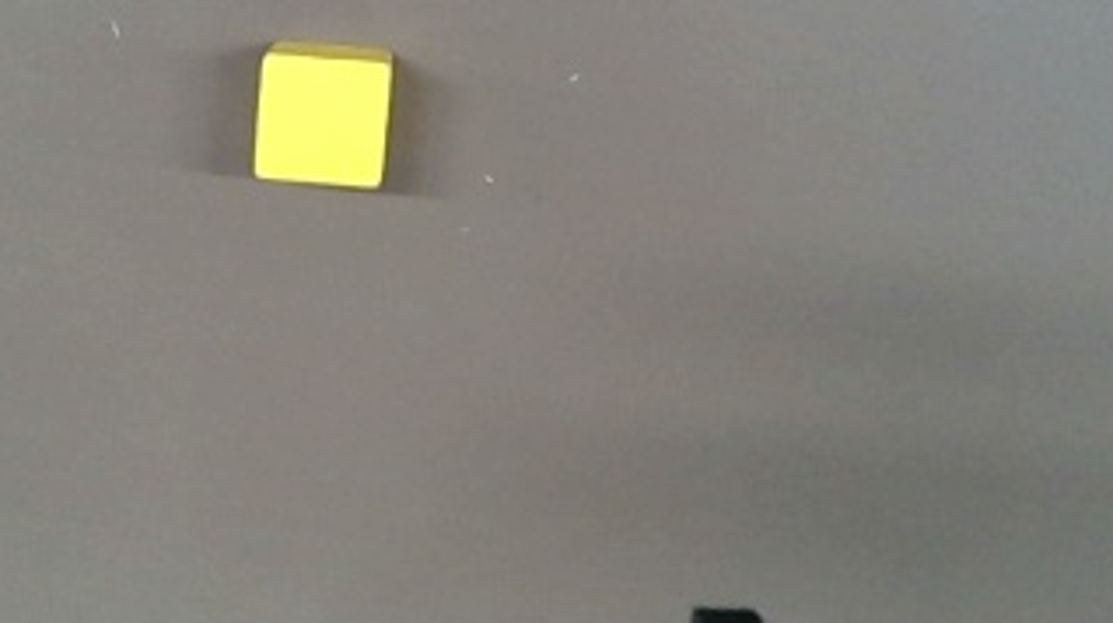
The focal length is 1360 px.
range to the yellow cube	53 cm.
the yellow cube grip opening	5 cm.
